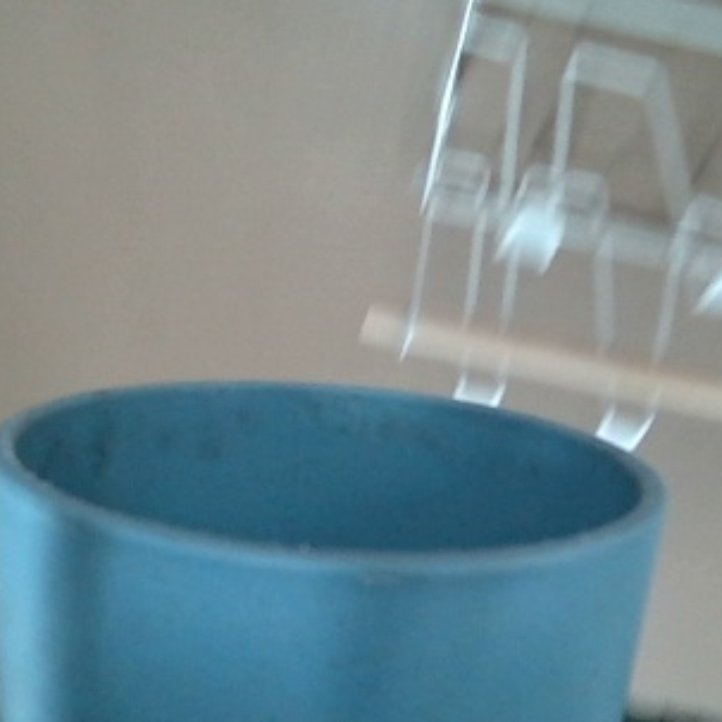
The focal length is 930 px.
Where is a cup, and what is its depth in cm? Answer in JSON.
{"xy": [325, 670], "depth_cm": 9.7}
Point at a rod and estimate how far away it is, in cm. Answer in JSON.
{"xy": [663, 382], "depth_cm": 35.8}
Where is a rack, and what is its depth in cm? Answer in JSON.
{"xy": [696, 196], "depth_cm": 49.7}
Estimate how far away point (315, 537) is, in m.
0.163
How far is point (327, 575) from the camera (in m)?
0.094
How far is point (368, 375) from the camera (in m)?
0.656
